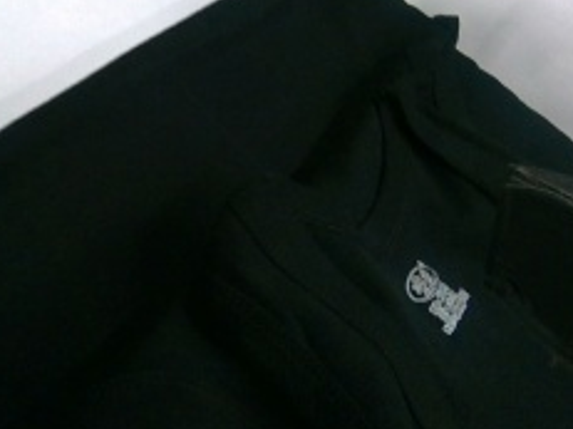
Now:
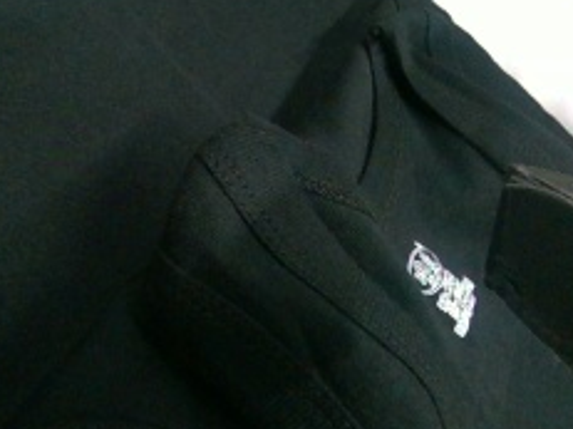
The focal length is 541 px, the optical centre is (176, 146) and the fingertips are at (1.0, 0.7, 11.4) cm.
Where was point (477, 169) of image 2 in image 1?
[480, 200]
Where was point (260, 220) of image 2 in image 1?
[270, 246]
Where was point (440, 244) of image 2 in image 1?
[441, 262]
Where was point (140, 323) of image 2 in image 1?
[190, 313]
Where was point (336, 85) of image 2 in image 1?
[348, 139]
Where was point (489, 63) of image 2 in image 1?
[508, 105]
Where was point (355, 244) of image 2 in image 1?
[343, 260]
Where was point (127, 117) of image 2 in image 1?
[183, 173]
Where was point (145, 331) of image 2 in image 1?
[197, 323]
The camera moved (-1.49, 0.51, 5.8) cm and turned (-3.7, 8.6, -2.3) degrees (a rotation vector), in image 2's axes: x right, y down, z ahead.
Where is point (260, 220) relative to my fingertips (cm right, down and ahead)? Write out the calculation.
Same point in image 1: (270, 246)
Lens distortion: small
Without the rotation = (270, 246) rotated by (3.7, -8.6, 2.3) degrees = (184, 211)
Shift in x = 184 − 260 = -76 px
Pixels from centre = 184 − 176 = 8 px
Depth = (focal length × move right − pixels from centre × move ahead) ÷ shift = (541 × (-1.49) − 8 × 5.8) ÷ (-76) = (-806.09 − 46.4) ÷ (-76) = -852.49 ÷ (-76) = 11.2 cm
Right of the camera = (x − centre x) × depth ÷ focal length = (260 − 176) × 11.2 ÷ 541 = 1.7 cm
Down from the camera = (y − centre y) × depth ÷ focal length = (220 − 146) × 11.2 ÷ 541 = 1.5 cm
From the fingertips = (right, down, depth) − fingertips = (1.7, 1.5, 11.2) − (1.0, 0.7, 11.4) = (0.7, 0.8, -0.2) cm
Would the fingertips close on that exact spot? yes
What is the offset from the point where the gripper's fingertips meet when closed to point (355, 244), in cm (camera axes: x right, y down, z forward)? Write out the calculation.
Same point in image 1: (343, 260)
Lens distortion: small
Without the rotation = (343, 260) rotated by (3.7, -8.6, 2.3) degrees = (252, 225)
Shift in x = 252 − 355 = -103 px
Pixels from centre = 252 − 176 = 76 px
Depth = (focal length × move right − pixels from centre × move ahead) ÷ shift = (541 × (-1.49) − 76 × 5.8) ÷ (-103) = (-806.09 − 440.8) ÷ (-103) = -1246.89 ÷ (-103) = 12.1 cm
Right of the camera = (x − centre x) × depth ÷ focal length = (355 − 176) × 12.1 ÷ 541 = 4.0 cm
Down from the camera = (y − centre y) × depth ÷ focal length = (244 − 146) × 12.1 ÷ 541 = 2.2 cm
From the fingertips = (right, down, depth) − fingertips = (4.0, 2.2, 12.1) − (1.0, 0.7, 11.4) = (3.0, 1.5, 0.7) cm
Would the fingertips close on that exact spot? maybe
